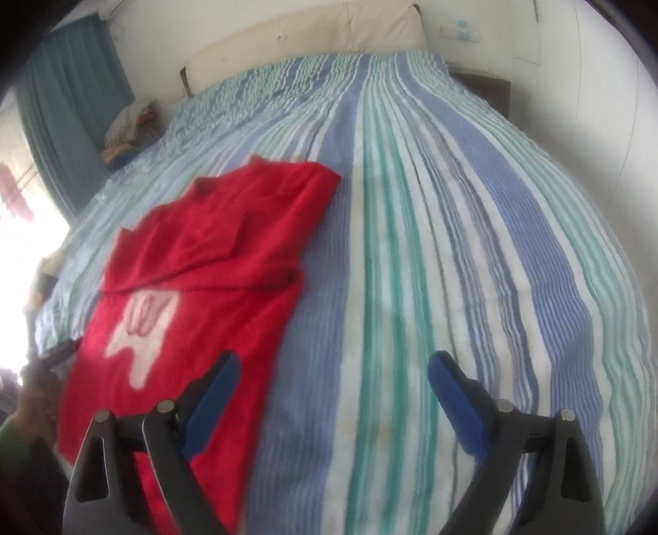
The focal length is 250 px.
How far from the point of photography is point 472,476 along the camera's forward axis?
0.310 ft

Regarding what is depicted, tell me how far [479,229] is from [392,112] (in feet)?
1.130

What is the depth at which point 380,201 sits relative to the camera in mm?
241

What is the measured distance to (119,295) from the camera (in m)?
0.261

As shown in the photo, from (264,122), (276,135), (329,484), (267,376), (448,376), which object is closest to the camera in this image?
(448,376)

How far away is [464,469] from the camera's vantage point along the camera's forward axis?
0.325ft

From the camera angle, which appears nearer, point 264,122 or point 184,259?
point 184,259

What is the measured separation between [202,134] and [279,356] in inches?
38.73

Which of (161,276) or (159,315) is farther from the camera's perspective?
(161,276)

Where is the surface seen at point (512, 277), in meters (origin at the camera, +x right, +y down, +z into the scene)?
(0.137, -0.004, 0.157)

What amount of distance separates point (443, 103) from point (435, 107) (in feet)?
0.177

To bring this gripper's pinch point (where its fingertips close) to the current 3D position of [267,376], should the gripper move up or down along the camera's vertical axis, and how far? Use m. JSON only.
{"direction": "down", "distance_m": 0.027}

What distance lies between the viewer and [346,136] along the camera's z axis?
0.350 meters

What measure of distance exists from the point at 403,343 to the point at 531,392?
97mm

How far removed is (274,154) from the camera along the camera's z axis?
36.0 cm

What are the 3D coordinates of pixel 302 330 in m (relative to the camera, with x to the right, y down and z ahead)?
(-0.021, 0.034, 0.179)

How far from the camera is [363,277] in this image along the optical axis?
0.196 meters

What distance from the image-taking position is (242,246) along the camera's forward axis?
0.776ft

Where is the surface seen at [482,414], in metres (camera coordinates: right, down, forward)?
(0.048, 0.041, 0.062)

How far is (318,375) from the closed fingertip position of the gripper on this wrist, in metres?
0.037

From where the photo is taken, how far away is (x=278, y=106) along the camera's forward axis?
73.3 cm

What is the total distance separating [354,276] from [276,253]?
72 millimetres

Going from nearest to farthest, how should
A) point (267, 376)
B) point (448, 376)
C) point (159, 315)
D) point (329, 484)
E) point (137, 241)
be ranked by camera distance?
1. point (448, 376)
2. point (329, 484)
3. point (267, 376)
4. point (159, 315)
5. point (137, 241)

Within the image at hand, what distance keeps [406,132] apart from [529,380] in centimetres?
35.0

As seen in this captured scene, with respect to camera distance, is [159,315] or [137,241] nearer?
[159,315]

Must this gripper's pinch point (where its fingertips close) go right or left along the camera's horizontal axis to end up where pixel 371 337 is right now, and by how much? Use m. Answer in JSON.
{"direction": "right", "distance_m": 0.026}

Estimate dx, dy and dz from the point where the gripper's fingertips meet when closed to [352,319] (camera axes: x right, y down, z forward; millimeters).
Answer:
(14, -12, 47)
